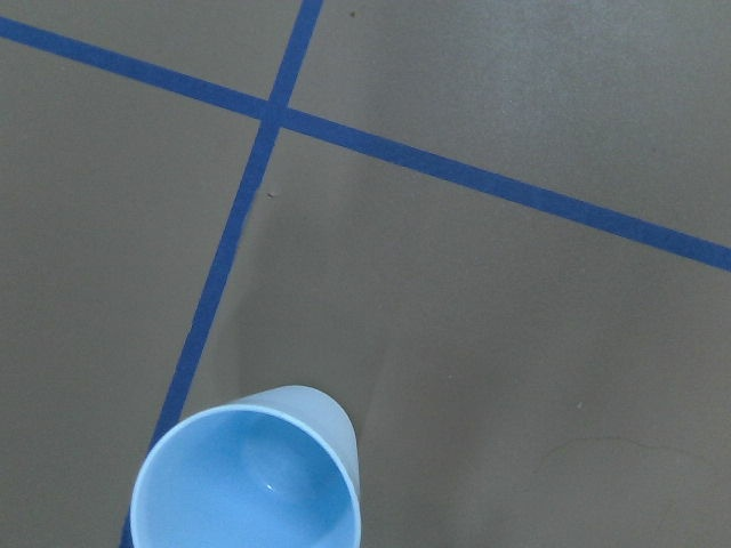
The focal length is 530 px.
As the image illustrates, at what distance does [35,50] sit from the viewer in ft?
0.870

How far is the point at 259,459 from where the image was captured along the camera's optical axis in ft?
0.815

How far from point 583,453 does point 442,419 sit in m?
0.066

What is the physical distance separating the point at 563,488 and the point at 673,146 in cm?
16.4

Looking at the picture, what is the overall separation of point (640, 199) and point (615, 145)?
0.088 ft

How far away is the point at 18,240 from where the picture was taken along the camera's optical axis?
266mm

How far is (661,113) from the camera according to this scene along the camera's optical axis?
0.238 meters

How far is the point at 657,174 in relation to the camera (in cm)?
23.8

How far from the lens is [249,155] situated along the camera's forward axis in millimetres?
256

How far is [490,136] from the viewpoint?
24.5cm

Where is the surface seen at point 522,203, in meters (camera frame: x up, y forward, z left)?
(0.032, 0.244, -0.073)

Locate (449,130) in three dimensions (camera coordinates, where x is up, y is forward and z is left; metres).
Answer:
(0.066, 0.247, -0.039)

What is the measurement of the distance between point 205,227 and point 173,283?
0.032 metres

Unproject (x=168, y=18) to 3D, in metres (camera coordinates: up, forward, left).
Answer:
(0.125, 0.259, 0.097)

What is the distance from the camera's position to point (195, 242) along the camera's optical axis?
25.8 centimetres

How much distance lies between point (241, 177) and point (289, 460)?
5.40 inches

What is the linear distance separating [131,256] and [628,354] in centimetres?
24.1

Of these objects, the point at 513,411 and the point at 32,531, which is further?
the point at 32,531

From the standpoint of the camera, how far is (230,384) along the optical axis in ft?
0.843

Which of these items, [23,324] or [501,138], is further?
[23,324]
